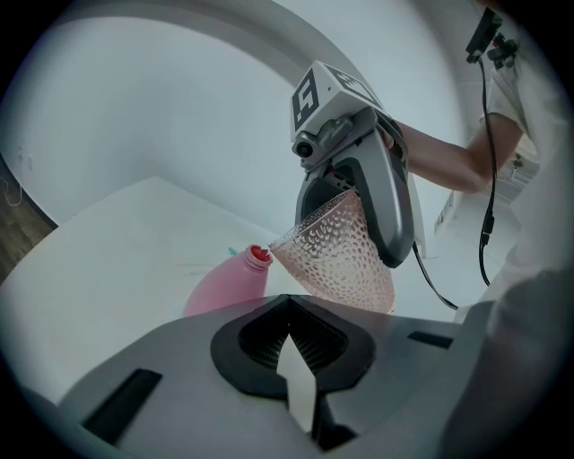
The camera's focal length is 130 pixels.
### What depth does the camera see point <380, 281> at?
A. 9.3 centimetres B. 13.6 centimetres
A

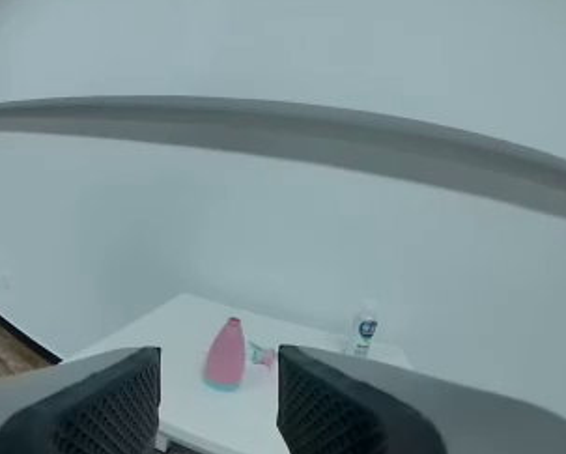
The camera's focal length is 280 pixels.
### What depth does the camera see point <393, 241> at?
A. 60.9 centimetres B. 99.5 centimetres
B

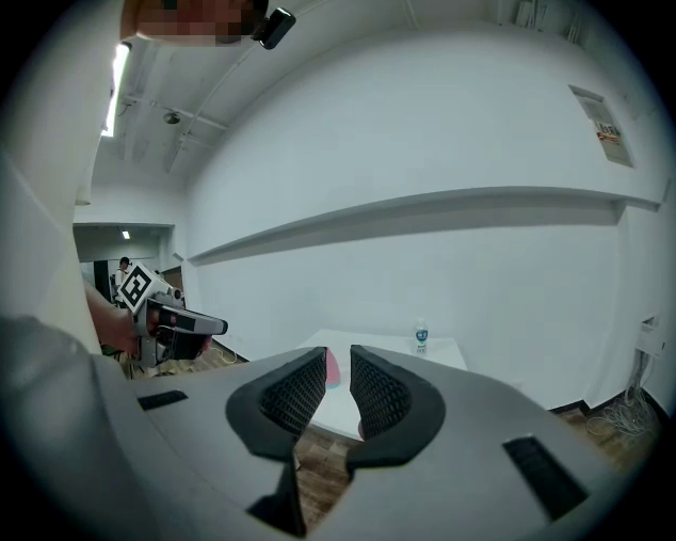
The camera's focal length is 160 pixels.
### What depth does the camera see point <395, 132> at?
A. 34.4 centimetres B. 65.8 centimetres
B

